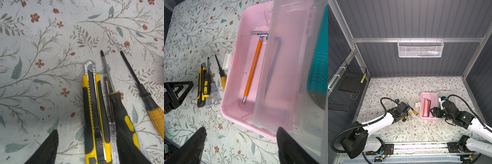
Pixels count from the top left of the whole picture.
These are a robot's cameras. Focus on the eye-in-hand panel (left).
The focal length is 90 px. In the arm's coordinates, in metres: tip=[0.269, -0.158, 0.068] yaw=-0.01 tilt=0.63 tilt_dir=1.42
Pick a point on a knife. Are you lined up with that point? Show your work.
Knife: at (91, 113)
Going straight down, the gripper lands at: (82, 121)
Error right in the picture ~ 0.013 m
Error up in the picture ~ 0.013 m
Picture right, in the arm's axes = (cos(yaw), sin(yaw)) = (cos(-0.01), sin(-0.01)) = (1.000, -0.010)
Picture up, in the arm's axes = (-sin(yaw), cos(yaw)) = (0.010, 1.000)
Move = error right * picture right + error up * picture up = 0.013 * (1.000, -0.010) + 0.013 * (0.010, 1.000) = (0.013, 0.013) m
New position = tip + move = (0.269, -0.158) + (0.013, 0.013) = (0.282, -0.145) m
Length of the move = sqrt(0.013**2 + 0.013**2) = 0.018 m
Lined up (within 0.02 m)? 0.018 < 0.02, so yes
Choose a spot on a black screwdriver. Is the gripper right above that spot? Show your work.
Black screwdriver: at (123, 120)
Going straight down, the gripper lands at: (82, 121)
Error right in the picture ~ 0.054 m
Error up in the picture ~ 0.006 m
Picture right, in the arm's axes = (cos(yaw), sin(yaw)) = (cos(-0.01), sin(-0.01)) = (1.000, -0.010)
Picture up, in the arm's axes = (-sin(yaw), cos(yaw)) = (0.010, 1.000)
Move = error right * picture right + error up * picture up = 0.054 * (1.000, -0.010) + 0.006 * (0.010, 1.000) = (0.054, 0.005) m
New position = tip + move = (0.269, -0.158) + (0.054, 0.005) = (0.323, -0.153) m
Length of the move = sqrt(0.054**2 + 0.005**2) = 0.054 m
Lined up (within 0.02 m)? 0.054 >= 0.02, so no
